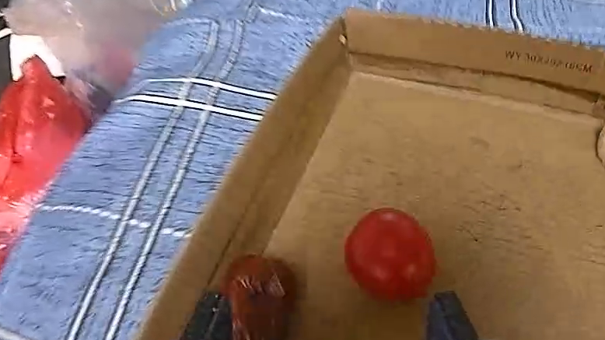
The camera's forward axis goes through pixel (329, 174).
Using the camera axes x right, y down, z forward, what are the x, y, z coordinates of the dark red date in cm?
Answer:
(-2.3, 4.5, 15.1)
